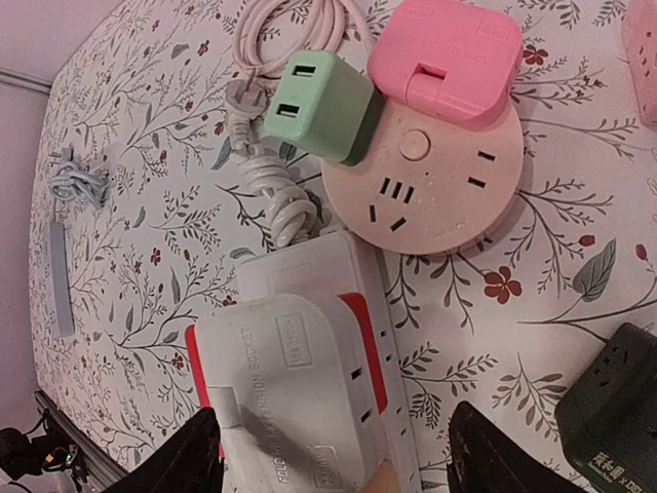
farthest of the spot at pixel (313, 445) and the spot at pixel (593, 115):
the spot at pixel (593, 115)
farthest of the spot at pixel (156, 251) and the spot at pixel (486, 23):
the spot at pixel (156, 251)
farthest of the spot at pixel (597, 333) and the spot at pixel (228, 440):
the spot at pixel (597, 333)
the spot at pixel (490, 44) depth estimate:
12 centimetres
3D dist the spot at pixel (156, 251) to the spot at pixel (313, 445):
26 centimetres
